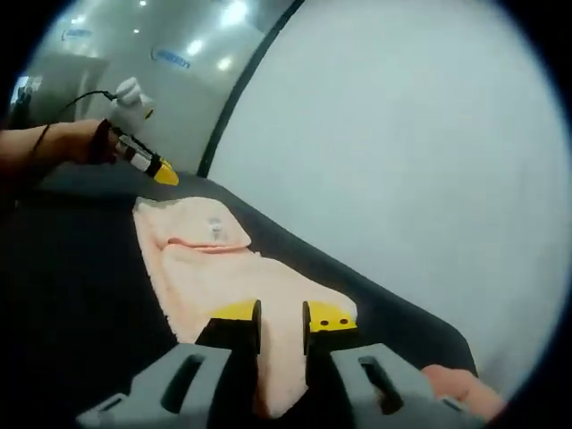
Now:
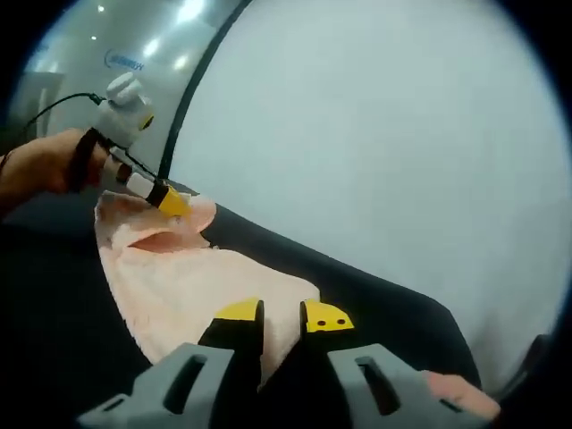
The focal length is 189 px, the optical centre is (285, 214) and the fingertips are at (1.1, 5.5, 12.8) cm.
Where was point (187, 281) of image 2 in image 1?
[227, 280]
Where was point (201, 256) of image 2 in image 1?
[244, 260]
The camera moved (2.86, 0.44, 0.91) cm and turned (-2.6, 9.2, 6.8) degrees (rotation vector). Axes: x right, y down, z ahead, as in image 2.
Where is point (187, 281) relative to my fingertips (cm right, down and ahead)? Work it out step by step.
In image 1: (227, 280)
Lens distortion: too large to triangulate
Depth ≈ 14.5 cm
Right of the camera ≈ -8.7 cm
Down from the camera ≈ 6.1 cm
Offset = (right, down, depth) - fingertips = (-8.7, 6.1, 14.5) - (1.1, 5.5, 12.8) = (-9.8, 0.6, 1.7) cm
Between the fingers? no
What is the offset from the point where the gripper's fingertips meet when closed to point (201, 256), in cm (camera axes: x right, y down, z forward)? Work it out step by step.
In image 1: (244, 260)
Lens distortion: too large to triangulate
Depth ≈ 19.2 cm
Right of the camera ≈ -9.3 cm
Down from the camera ≈ 4.7 cm
Offset = (right, down, depth) - fingertips = (-9.3, 4.7, 19.2) - (1.1, 5.5, 12.8) = (-10.4, -0.8, 6.4) cm
Between the fingers? no
